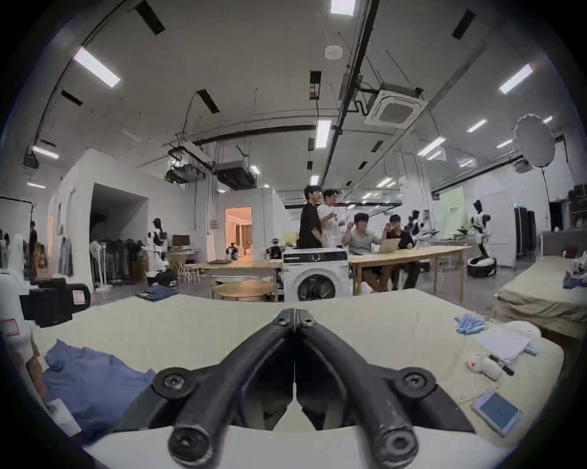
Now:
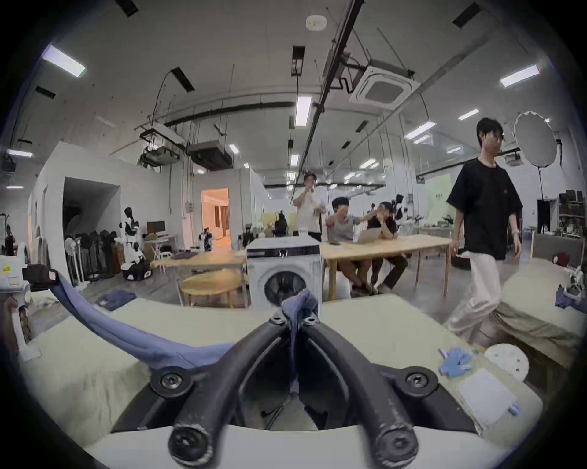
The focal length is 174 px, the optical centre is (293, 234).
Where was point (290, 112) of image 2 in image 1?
[309, 135]
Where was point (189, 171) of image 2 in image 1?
[214, 189]
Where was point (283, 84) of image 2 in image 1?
[302, 108]
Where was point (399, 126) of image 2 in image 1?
[412, 144]
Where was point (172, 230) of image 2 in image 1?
[196, 245]
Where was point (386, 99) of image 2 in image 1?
[398, 119]
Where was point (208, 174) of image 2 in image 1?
[232, 193]
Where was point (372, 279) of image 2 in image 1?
[393, 289]
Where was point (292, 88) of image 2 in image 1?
[311, 112]
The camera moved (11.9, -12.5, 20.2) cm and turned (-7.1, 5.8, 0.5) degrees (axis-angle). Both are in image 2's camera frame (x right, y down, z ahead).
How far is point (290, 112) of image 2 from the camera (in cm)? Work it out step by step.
Match in image 1: (309, 135)
Lens distortion: too large to triangulate
Depth ≈ 573.1 cm
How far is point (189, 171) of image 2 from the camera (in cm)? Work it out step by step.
Match in image 1: (214, 189)
Lens distortion: too large to triangulate
Depth ≈ 549.2 cm
